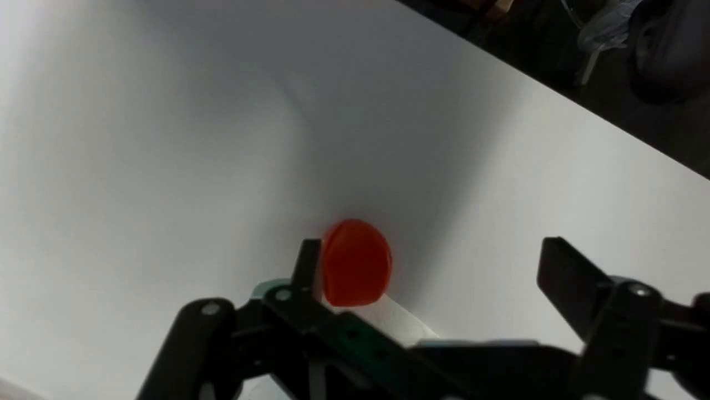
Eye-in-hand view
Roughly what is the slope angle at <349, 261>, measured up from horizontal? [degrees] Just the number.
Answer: 13
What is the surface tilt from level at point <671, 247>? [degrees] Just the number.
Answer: 0
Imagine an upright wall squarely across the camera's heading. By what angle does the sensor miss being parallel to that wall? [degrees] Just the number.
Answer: 80
